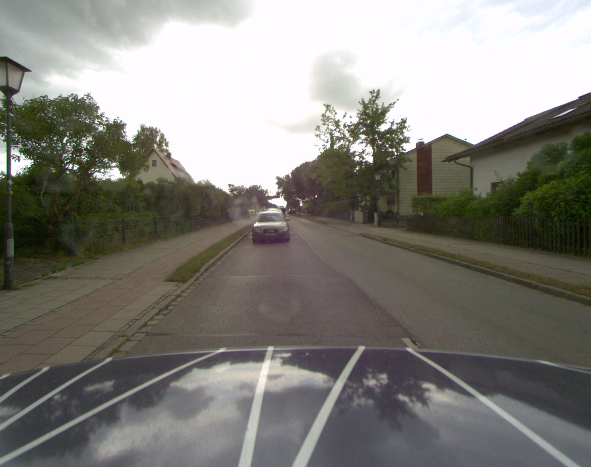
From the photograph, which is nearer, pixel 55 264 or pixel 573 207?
pixel 55 264

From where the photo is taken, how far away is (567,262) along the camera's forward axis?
7.91m

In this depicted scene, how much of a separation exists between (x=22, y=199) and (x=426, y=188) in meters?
30.2

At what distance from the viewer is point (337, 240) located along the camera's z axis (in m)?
14.2

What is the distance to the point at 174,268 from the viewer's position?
7.07 meters

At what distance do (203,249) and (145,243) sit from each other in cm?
234

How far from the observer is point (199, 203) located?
19.4 m

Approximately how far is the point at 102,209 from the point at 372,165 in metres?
26.1

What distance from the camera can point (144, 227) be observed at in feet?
35.2

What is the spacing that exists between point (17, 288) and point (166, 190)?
10.4m

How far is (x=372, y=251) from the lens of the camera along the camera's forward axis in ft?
34.5

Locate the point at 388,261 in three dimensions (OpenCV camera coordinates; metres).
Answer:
(2.75, 0.83, 8.59)

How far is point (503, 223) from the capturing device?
397 inches

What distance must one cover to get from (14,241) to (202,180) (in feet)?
54.1

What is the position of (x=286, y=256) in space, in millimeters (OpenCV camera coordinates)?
(-391, 778, 9396)

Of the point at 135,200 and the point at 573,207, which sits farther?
the point at 135,200

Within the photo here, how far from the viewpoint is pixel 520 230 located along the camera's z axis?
31.0 ft

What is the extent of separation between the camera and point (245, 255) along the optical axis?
9803mm

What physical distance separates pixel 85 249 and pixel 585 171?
577 inches

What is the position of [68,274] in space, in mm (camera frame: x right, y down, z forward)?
(-5538, 988, 6145)

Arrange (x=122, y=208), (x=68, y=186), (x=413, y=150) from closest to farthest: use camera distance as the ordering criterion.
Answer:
(x=68, y=186)
(x=122, y=208)
(x=413, y=150)

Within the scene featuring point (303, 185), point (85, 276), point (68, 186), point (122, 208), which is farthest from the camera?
point (303, 185)

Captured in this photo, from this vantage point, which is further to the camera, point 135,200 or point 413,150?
point 413,150
